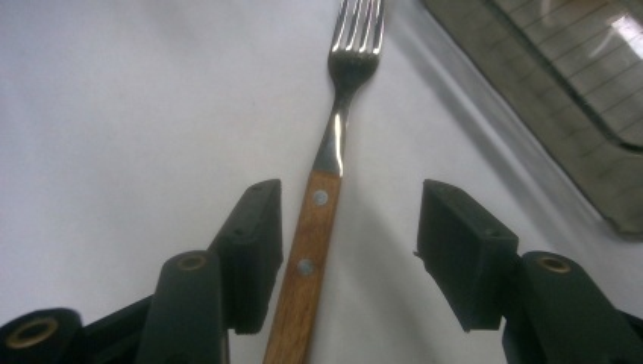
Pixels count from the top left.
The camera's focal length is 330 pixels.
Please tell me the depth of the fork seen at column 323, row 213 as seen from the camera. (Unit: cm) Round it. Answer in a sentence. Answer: I'd estimate 13 centimeters.
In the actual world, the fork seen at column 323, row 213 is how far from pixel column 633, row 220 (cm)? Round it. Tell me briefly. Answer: About 11 centimeters, straight-line.
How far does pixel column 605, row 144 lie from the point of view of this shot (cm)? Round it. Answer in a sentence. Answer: I'd estimate 11 centimeters.
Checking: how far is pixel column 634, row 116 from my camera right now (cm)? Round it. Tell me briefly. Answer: Roughly 10 centimeters.
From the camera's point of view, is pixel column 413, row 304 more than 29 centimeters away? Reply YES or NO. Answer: NO.
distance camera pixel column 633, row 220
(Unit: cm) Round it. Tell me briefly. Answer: Estimated at 12 centimeters.
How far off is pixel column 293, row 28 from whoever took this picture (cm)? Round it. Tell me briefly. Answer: Maybe 16 centimeters.
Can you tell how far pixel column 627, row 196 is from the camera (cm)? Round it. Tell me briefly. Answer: Estimated at 11 centimeters.
